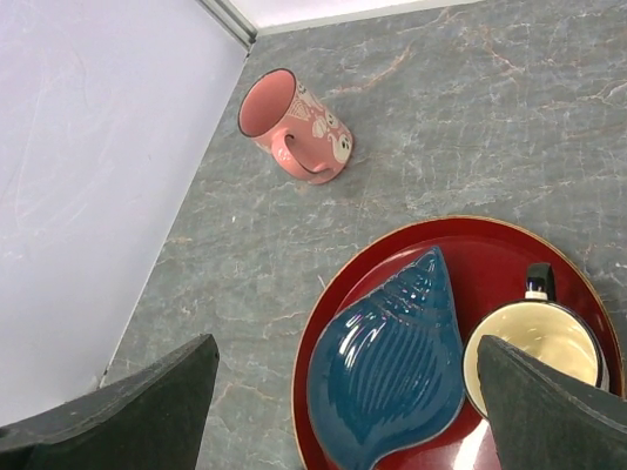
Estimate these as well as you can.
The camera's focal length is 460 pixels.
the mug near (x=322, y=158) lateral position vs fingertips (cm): left by 3
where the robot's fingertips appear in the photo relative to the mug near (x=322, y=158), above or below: below
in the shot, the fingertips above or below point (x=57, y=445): above
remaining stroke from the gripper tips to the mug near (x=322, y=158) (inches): 15
